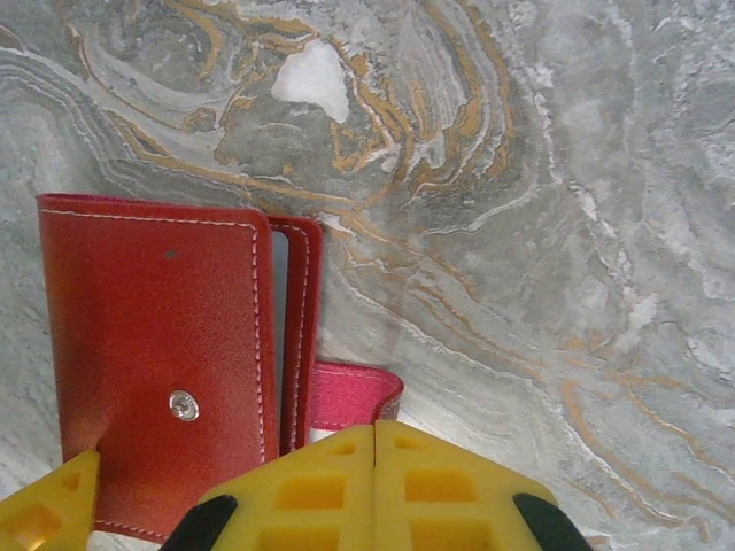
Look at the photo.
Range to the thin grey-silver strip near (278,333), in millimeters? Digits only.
120
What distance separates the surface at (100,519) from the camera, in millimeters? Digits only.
136
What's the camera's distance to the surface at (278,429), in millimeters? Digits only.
119
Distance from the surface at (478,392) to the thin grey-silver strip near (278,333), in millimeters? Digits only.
58
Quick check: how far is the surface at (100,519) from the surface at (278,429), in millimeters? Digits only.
69
